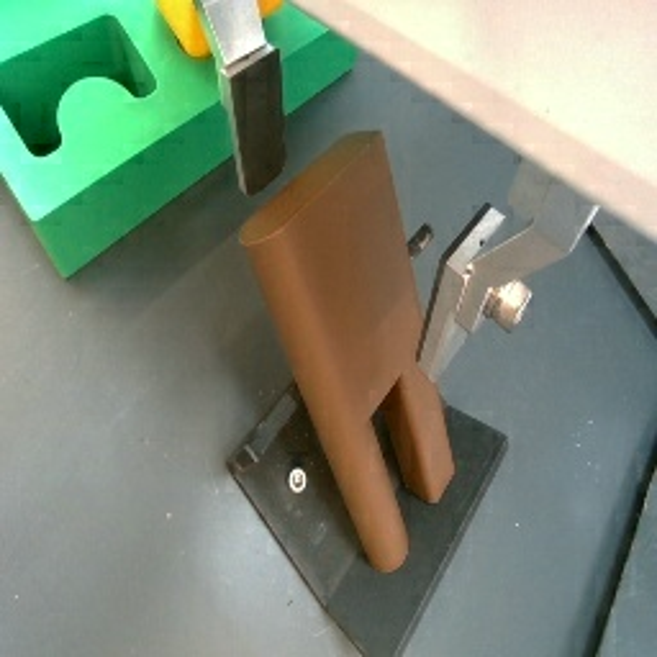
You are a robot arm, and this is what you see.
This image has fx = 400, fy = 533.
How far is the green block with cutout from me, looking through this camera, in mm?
around 183 mm
